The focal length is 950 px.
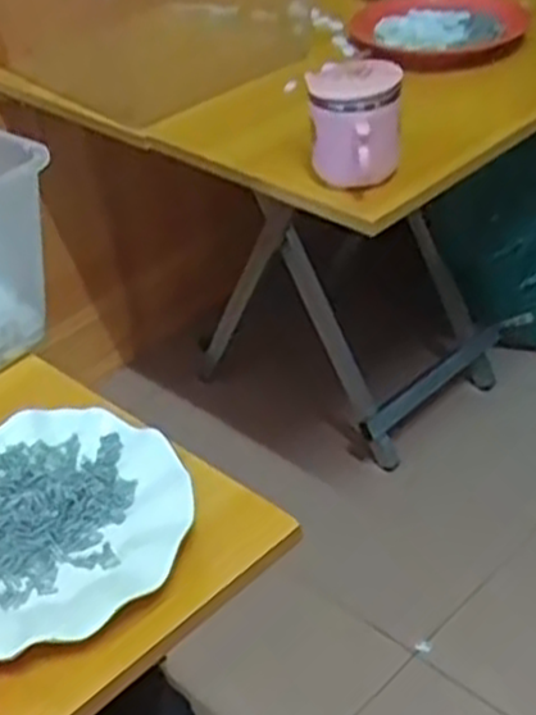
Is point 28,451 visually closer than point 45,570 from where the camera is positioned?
No

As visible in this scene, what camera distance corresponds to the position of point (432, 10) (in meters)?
1.173

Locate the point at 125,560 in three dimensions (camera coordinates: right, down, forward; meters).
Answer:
(-0.079, 0.112, 0.514)

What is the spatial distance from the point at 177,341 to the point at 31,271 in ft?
2.222

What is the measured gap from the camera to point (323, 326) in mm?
1185

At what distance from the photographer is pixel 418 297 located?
1287 mm

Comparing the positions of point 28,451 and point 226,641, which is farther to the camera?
point 226,641

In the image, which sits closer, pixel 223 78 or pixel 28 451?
pixel 28 451

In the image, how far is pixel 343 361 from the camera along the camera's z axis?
1.194 metres

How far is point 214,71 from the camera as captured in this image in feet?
3.563

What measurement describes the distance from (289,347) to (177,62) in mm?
364

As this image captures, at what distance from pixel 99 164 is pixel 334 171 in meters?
0.507

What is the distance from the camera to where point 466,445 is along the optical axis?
1288 millimetres

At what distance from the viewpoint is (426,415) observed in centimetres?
129.6

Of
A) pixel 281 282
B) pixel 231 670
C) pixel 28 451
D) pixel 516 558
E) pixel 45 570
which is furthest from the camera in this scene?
pixel 281 282

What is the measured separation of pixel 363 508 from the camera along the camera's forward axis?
1228 millimetres

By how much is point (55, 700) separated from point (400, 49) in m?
0.830

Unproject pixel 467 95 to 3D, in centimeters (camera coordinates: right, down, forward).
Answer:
(25.9, -33.7, 129.0)

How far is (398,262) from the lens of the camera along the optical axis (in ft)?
4.166

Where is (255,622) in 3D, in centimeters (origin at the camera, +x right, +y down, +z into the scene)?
(-1.3, 28.1, 98.8)

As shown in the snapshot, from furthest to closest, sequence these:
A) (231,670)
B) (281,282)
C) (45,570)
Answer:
(281,282) > (231,670) > (45,570)

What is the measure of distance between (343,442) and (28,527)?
2.474ft

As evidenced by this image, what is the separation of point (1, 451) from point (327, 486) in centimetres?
72.6
